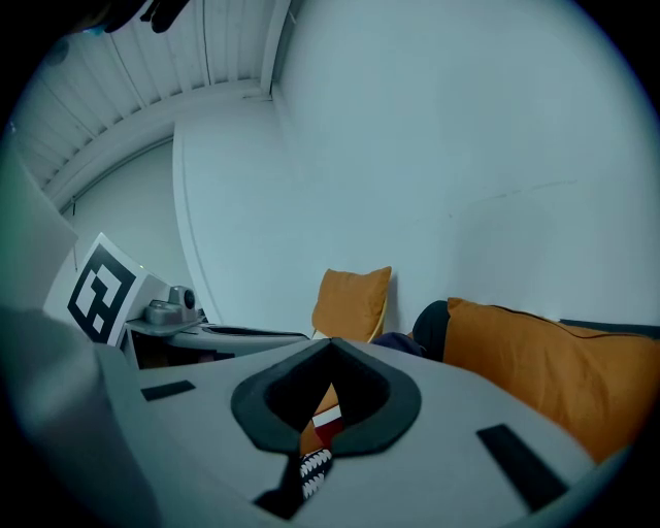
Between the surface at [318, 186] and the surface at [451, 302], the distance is 90 cm.
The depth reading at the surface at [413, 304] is 59 cm.
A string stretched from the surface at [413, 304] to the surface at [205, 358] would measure 67 cm.
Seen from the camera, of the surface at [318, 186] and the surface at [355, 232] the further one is the surface at [318, 186].
